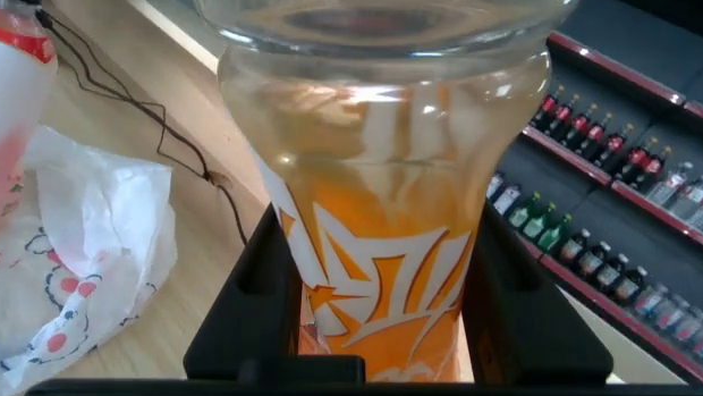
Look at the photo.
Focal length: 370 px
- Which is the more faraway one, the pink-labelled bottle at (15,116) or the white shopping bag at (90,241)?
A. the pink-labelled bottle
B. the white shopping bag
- B
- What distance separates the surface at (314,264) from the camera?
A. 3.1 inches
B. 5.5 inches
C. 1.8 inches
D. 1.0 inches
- A
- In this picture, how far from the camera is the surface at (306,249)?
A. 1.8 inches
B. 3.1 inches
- B
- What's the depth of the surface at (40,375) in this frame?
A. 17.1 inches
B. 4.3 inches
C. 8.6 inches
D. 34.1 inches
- C
